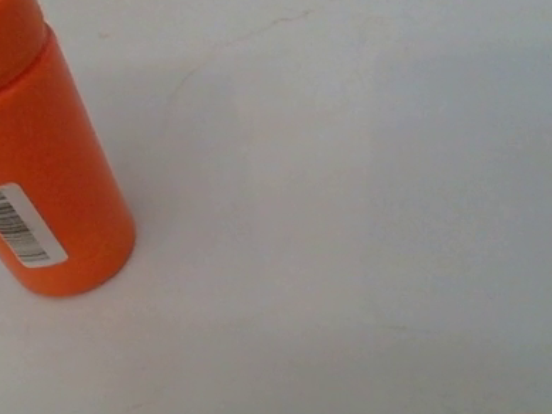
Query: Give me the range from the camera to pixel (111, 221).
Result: 196 mm.
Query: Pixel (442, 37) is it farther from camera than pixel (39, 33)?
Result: Yes.
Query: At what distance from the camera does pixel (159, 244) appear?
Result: 215 mm.
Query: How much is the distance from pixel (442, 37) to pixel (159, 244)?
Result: 175 mm.
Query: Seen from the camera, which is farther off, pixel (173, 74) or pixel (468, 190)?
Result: Pixel (173, 74).
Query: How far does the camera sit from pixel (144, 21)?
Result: 329 mm.
